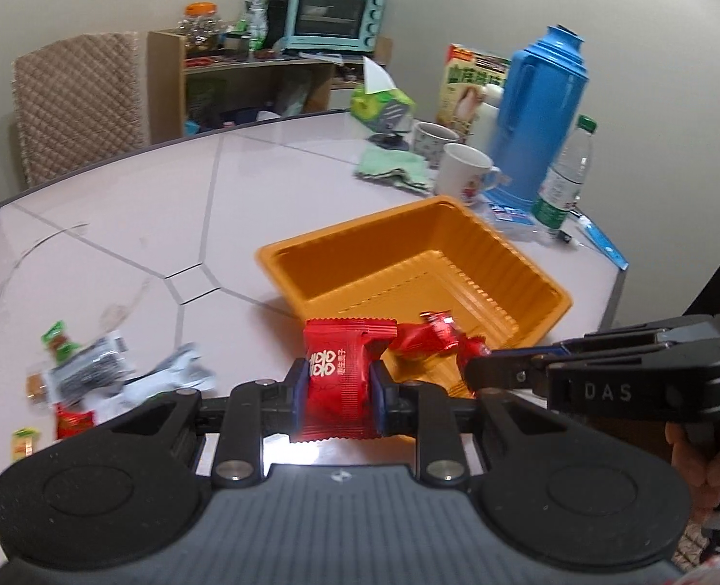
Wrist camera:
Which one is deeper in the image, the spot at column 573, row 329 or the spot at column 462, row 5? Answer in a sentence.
Out of the spot at column 462, row 5 and the spot at column 573, row 329, the one further from the camera is the spot at column 462, row 5.
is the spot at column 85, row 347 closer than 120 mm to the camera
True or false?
False.
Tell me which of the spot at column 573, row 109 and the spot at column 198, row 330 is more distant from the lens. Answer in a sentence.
Between the spot at column 573, row 109 and the spot at column 198, row 330, the more distant from the lens is the spot at column 573, row 109.
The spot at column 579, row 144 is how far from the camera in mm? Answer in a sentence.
The spot at column 579, row 144 lies at roughly 444 mm from the camera.
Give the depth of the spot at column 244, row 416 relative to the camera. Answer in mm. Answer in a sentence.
Along the camera's viewing axis, the spot at column 244, row 416 is 81 mm out.
